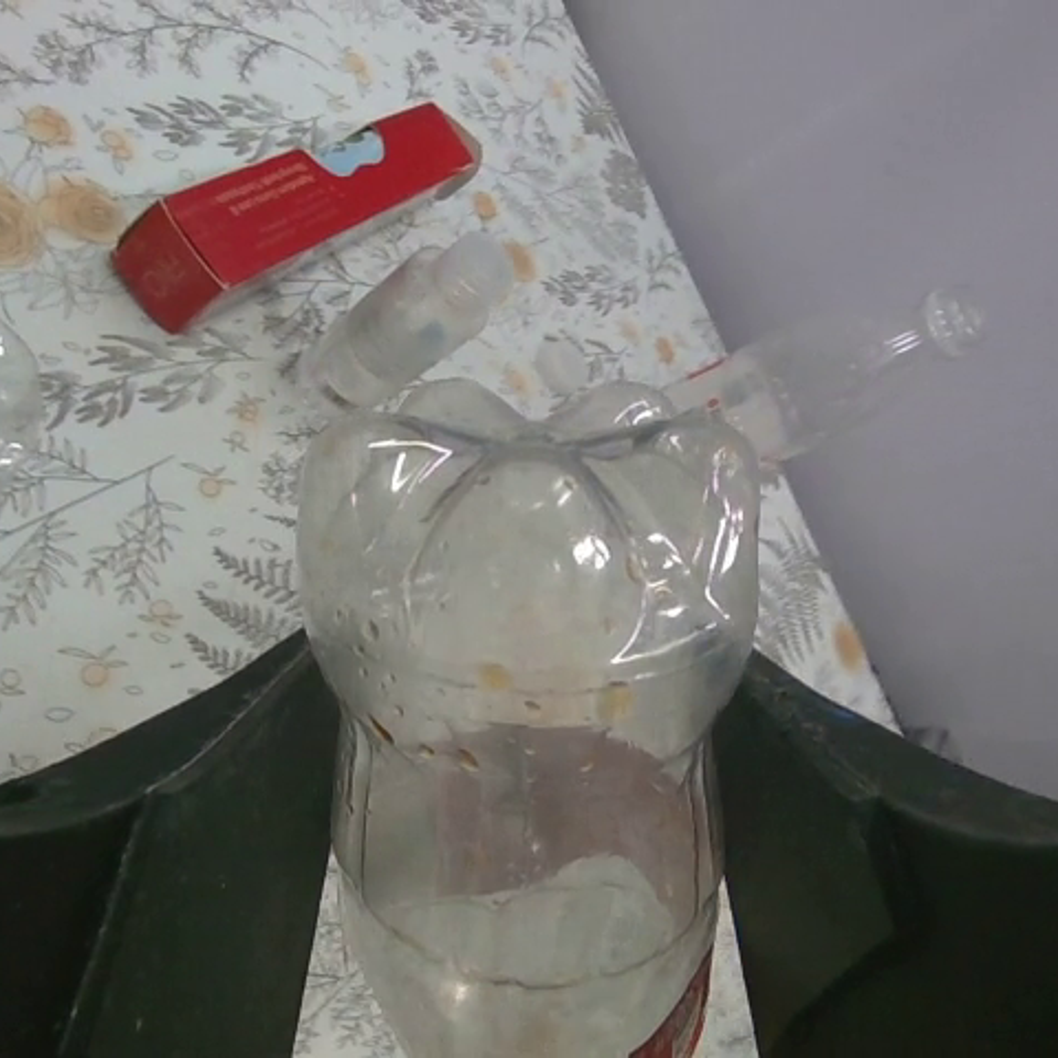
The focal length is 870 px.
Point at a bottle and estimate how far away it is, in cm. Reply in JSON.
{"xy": [532, 594], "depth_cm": 10.3}
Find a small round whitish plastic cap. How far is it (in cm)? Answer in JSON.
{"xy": [472, 274], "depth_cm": 32.6}
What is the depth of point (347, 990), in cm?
32.8
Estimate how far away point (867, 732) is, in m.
0.095
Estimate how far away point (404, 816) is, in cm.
11.6
